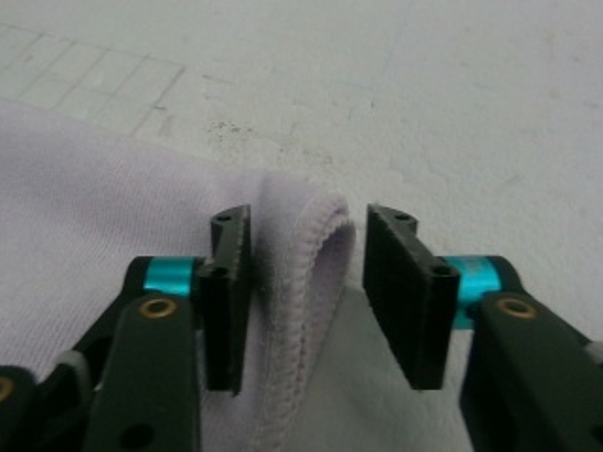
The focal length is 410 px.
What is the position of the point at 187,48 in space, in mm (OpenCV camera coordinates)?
(-48, -75, 168)

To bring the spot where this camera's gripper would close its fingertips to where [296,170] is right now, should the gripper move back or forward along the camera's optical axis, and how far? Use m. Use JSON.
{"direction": "forward", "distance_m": 0.020}

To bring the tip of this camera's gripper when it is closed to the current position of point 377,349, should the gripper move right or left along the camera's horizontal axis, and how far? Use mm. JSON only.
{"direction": "right", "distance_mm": 20}

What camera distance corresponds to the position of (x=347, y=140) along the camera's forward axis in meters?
0.139

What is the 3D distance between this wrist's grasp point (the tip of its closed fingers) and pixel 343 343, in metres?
0.027

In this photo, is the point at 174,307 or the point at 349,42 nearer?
the point at 174,307

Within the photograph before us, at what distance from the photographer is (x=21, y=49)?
0.172 meters

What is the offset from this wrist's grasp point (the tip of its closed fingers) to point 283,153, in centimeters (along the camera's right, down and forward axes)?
(-0.5, -3.1, 2.4)

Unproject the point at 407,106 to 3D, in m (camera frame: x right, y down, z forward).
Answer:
(0.037, -0.042, 0.147)

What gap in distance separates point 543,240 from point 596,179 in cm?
2.9

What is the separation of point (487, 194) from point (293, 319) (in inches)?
3.03

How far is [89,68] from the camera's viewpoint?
16.3 cm

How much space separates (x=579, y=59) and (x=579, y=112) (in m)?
0.028

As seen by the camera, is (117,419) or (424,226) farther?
(424,226)

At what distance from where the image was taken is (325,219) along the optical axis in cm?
9.2

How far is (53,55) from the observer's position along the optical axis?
169 millimetres

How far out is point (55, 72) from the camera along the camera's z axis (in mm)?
163

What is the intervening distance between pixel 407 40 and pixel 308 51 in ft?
0.130

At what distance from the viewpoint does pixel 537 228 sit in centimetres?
12.1

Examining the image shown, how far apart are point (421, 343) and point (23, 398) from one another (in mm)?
60

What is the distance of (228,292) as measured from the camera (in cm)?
6.9

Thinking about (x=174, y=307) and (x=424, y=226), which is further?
(x=424, y=226)

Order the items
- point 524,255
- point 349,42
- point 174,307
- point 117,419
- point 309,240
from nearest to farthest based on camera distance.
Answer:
point 117,419 < point 174,307 < point 309,240 < point 524,255 < point 349,42

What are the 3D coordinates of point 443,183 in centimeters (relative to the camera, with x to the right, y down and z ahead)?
(4.3, -1.3, 13.0)

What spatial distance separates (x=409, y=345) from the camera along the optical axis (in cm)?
7.6

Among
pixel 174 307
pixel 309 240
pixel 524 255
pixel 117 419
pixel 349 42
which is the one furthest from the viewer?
pixel 349 42

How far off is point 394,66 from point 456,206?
0.064 metres
